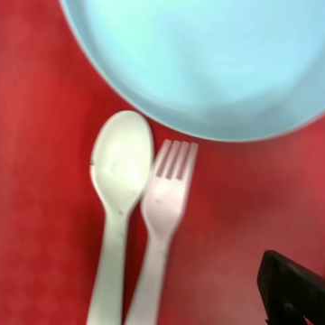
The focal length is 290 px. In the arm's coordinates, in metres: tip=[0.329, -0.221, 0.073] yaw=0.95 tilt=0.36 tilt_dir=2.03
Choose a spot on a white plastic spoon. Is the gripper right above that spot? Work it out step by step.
White plastic spoon: at (120, 167)
Going straight down, the gripper lands at: (96, 203)
Gap right in the picture: about 0.012 m
Gap up in the picture: about 0.022 m
Picture right, in the arm's axes = (cos(yaw), sin(yaw)) = (cos(0.95), sin(0.95)) = (0.582, 0.813)
Picture up, in the arm's axes = (-sin(yaw), cos(yaw)) = (-0.813, 0.582)
Move = gap right * picture right + gap up * picture up = 0.012 * (0.582, 0.813) + 0.022 * (-0.813, 0.582) = (-0.011, 0.023) m
Goal = tip + move = (0.329, -0.221) + (-0.011, 0.023) = (0.318, -0.198) m
Distance to move = sqrt((-0.011)^2 + 0.023^2) = 0.025 m
Lined up (within 0.02 m)? 0.025 >= 0.02, so no
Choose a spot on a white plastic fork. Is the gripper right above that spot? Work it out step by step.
White plastic fork: at (170, 181)
Going straight down, the gripper lands at: (96, 203)
Gap right in the picture: about 0.042 m
Gap up in the picture: about 0.014 m
Picture right, in the arm's axes = (cos(yaw), sin(yaw)) = (cos(0.95), sin(0.95)) = (0.582, 0.813)
Picture up, in the arm's axes = (-sin(yaw), cos(yaw)) = (-0.813, 0.582)
Move = gap right * picture right + gap up * picture up = 0.042 * (0.582, 0.813) + 0.014 * (-0.813, 0.582) = (0.013, 0.042) m
Goal = tip + move = (0.329, -0.221) + (0.013, 0.042) = (0.342, -0.179) m
Distance to move = sqrt(0.013^2 + 0.042^2) = 0.044 m
Lined up (within 0.02 m)? 0.044 >= 0.02, so no
